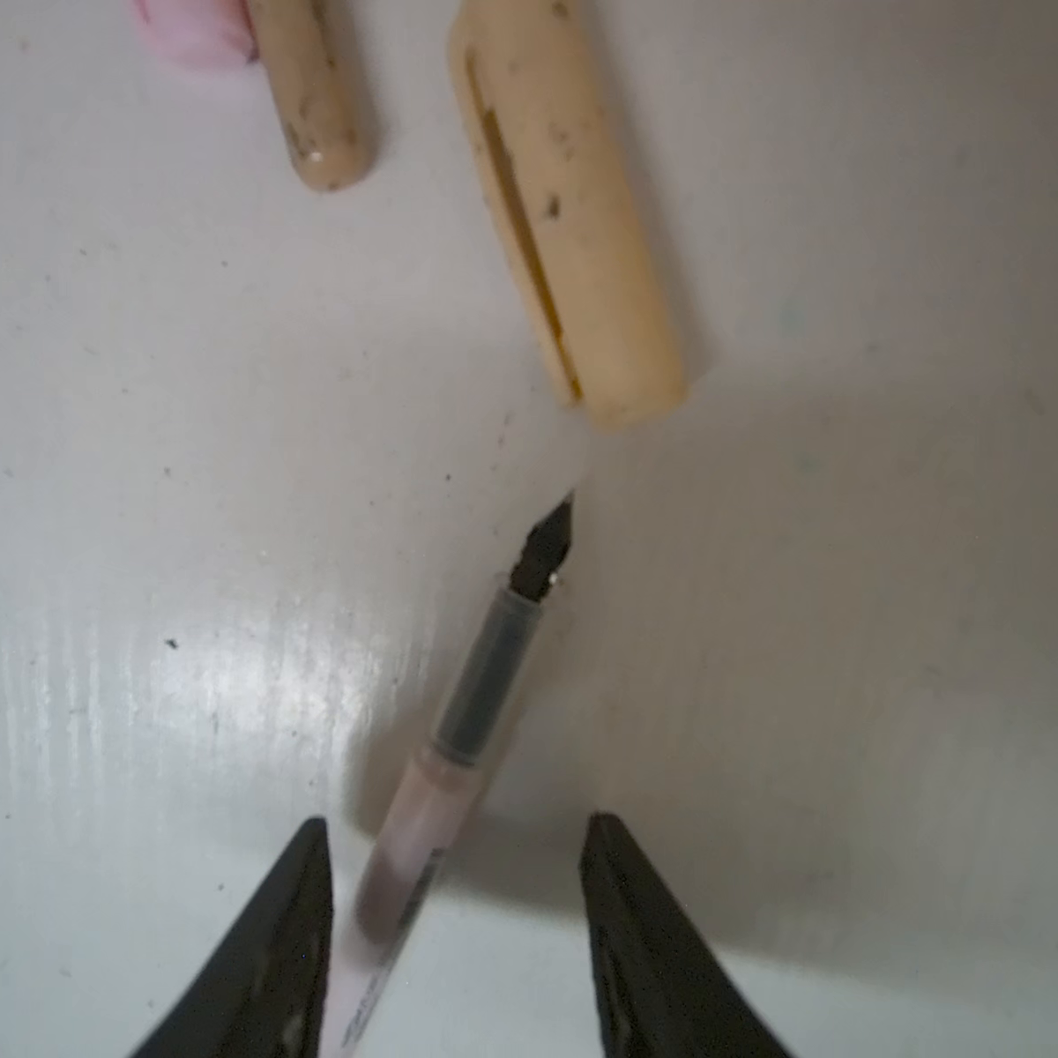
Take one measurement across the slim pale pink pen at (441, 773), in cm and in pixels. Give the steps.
Real size ≈ 1.2 cm
Edges: (411, 759), (479, 790)
Size in the image = √((479 - 411)² + (790 - 759)²) = 75 px
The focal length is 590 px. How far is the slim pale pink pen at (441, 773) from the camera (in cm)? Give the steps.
Depth = focal length × real size / size in the image = 590 × 1.2 / 75 = 9.4 cm
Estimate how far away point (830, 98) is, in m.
0.08
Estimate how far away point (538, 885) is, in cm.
10.3
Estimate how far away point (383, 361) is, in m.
0.09
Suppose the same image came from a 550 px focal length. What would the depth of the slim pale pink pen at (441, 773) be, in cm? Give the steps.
Depth = focal length × real size / size in the image = 550 × 1.2 / 75 = 8.8 cm
